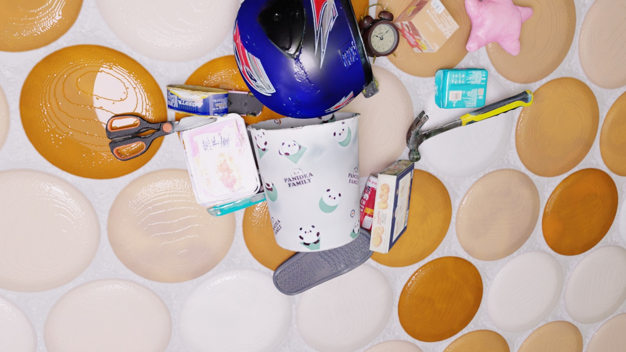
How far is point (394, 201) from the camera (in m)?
1.03
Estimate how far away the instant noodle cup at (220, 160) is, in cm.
94.0
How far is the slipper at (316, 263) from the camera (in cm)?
109.1
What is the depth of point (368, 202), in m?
1.07
